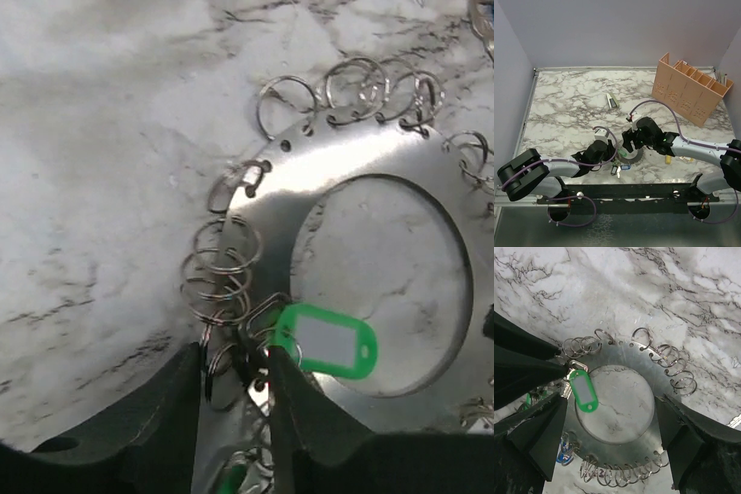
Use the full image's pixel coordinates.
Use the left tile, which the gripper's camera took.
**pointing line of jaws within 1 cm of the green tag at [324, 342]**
No

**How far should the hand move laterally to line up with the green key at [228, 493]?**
I'd say 0.2 cm left.

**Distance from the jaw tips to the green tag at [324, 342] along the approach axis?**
About 1.4 cm.

